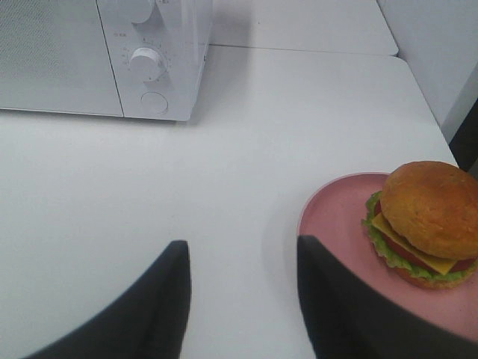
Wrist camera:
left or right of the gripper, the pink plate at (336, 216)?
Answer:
Right
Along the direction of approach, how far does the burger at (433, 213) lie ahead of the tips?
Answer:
18.7 cm
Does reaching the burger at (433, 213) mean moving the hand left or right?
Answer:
Right
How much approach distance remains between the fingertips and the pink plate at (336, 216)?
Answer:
27.9 cm
